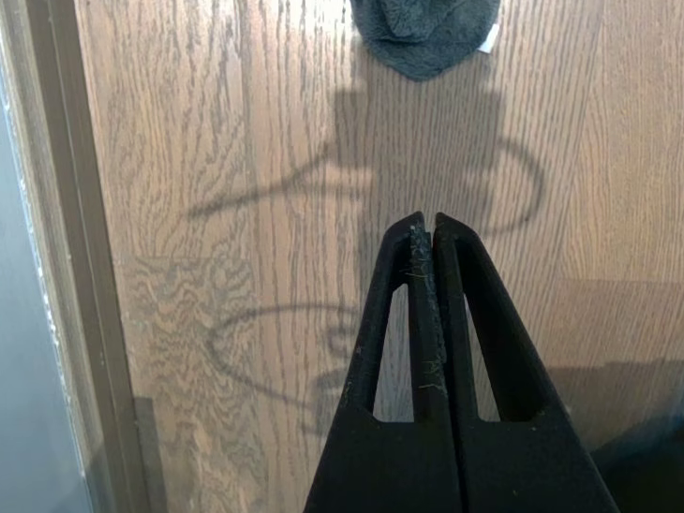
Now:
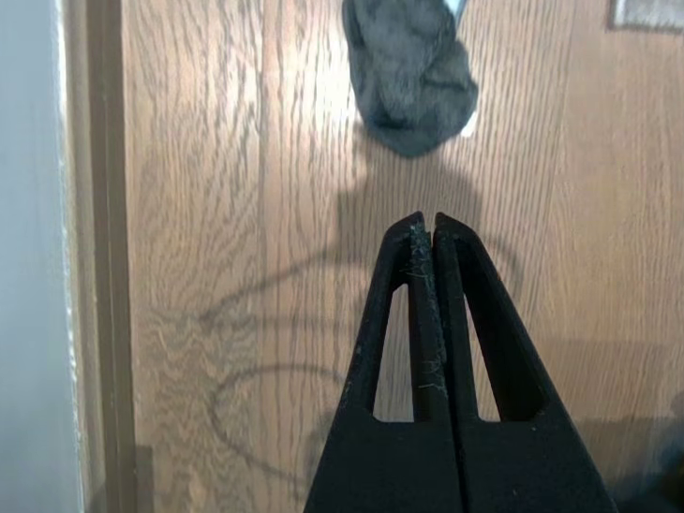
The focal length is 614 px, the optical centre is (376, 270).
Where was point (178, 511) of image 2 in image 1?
[185, 458]
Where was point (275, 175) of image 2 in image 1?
[261, 106]
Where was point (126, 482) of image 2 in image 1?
[127, 435]
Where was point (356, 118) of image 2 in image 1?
[354, 33]
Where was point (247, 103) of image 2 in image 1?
[224, 19]
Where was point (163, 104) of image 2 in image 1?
[124, 23]
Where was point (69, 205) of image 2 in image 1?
[23, 155]
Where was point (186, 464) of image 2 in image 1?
[189, 414]
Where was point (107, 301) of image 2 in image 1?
[83, 256]
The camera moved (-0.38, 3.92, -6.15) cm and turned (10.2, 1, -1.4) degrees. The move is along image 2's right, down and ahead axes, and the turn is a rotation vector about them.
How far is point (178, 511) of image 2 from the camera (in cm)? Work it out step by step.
In image 1: (185, 458)
Lens distortion: small
Without the rotation = (185, 458) rotated by (-10.2, -1, 1.4) degrees = (152, 582)
Disparity in y = 582 − 511 = 71 px
Pixels from centre = 582 − 270 = 312 px
Depth = (focal length × move down − pixels from centre × move ahead) ÷ disparity = (614 × 3.92 − 312 × (-6.15)) ÷ 71 = (2406.88 − (-1918.8)) ÷ 71 = 4325.68 ÷ 71 = 60.9 cm
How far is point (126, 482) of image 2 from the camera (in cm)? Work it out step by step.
In image 1: (127, 435)
Lens distortion: small
Without the rotation = (127, 435) rotated by (-10.2, -1, 1.4) degrees = (92, 554)
Disparity in y = 554 − 482 = 72 px
Pixels from centre = 554 − 270 = 284 px
Depth = (focal length × move down − pixels from centre × move ahead) ÷ disparity = (614 × 3.92 − 284 × (-6.15)) ÷ 72 = (2406.88 − (-1746.6)) ÷ 72 = 4153.48 ÷ 72 = 57.7 cm
